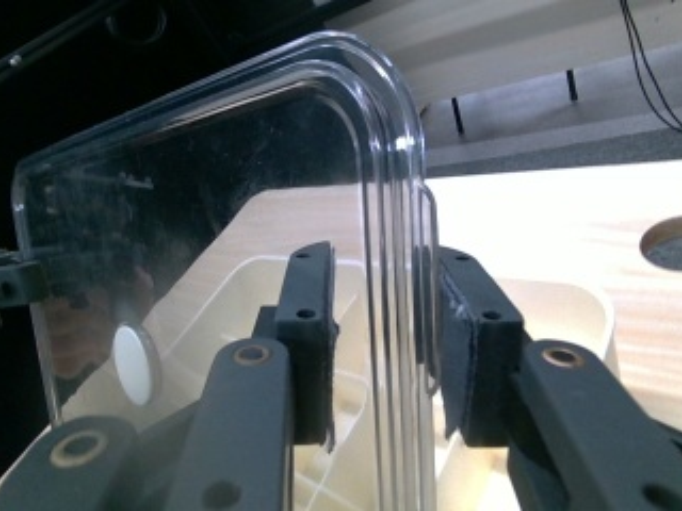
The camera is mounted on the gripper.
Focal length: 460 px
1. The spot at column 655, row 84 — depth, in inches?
55.5 inches or so.
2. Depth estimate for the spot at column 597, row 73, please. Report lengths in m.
1.633 meters from the camera.
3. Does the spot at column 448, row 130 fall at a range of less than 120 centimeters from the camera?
no
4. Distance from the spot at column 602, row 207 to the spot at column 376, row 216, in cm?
About 31.0 centimeters apart.
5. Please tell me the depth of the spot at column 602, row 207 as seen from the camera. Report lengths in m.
Roughly 0.341 meters.
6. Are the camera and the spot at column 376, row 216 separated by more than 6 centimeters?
yes
